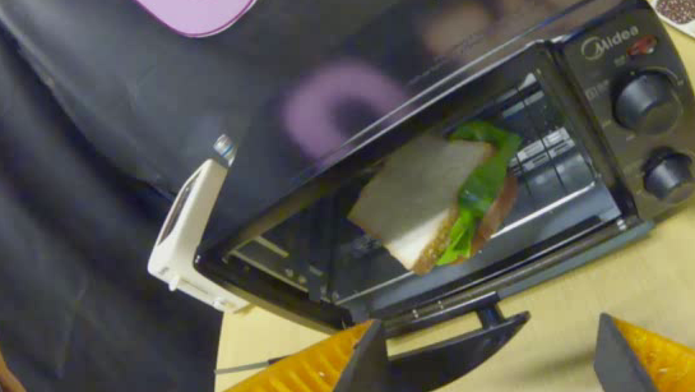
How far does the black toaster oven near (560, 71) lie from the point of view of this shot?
0.15 meters
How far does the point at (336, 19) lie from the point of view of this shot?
0.64 meters
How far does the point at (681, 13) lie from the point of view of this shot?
0.31 meters
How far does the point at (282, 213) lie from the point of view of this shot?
0.23 meters
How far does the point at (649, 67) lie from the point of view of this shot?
0.14 meters
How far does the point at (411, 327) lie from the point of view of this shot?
0.32 meters
